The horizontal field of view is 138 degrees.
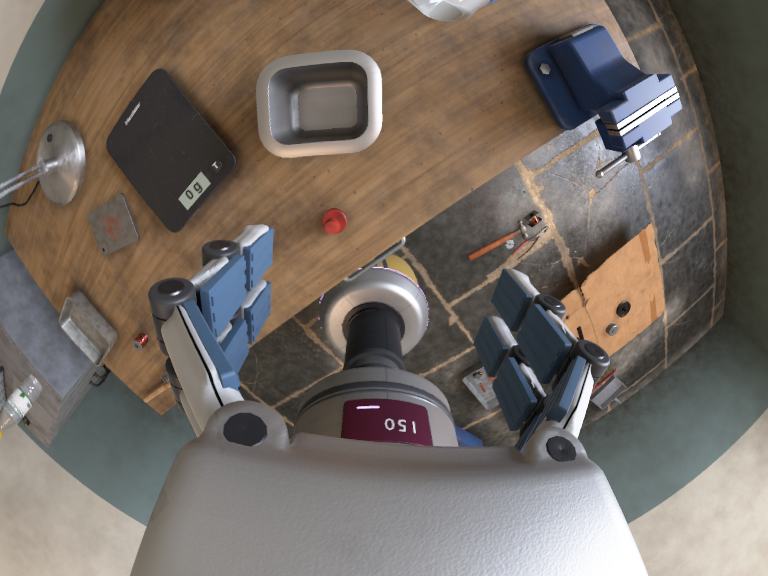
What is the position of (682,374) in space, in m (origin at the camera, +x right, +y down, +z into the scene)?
(2.343, 0.679, 1.648)

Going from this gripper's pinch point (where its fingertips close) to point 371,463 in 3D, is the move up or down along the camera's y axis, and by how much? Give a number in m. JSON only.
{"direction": "down", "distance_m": 0.025}

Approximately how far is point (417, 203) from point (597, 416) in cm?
249.7

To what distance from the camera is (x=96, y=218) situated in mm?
406

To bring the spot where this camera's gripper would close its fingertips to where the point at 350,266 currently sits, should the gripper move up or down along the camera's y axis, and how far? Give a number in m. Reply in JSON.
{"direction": "up", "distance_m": 0.037}

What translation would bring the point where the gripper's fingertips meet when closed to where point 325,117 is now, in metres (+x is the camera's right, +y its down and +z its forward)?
(-0.077, -0.229, 0.225)

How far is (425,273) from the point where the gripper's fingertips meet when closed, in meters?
1.218

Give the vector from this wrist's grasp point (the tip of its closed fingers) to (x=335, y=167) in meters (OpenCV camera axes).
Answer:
(-0.066, -0.168, 0.260)

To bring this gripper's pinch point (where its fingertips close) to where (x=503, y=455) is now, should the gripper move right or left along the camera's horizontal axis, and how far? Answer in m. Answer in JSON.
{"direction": "right", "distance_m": 0.024}

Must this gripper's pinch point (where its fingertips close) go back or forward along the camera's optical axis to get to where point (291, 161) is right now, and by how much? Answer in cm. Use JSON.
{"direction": "forward", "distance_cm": 25.3}

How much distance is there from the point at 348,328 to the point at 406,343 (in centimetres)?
20.6

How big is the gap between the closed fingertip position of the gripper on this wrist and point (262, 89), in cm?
29.5

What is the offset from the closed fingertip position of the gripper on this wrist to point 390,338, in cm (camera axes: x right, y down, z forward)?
(1.8, 13.0, 69.2)

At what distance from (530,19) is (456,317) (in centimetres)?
127.7

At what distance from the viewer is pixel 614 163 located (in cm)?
35.6

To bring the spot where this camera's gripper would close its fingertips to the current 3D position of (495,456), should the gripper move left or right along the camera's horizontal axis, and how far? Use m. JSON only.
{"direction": "right", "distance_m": 0.022}

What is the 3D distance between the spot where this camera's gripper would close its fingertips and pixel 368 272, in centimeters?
80.4

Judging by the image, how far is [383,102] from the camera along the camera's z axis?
1.212ft

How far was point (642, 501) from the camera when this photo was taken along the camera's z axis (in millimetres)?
1266

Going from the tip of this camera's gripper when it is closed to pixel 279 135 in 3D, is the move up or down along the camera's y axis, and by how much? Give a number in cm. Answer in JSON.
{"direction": "up", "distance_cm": 18.4}
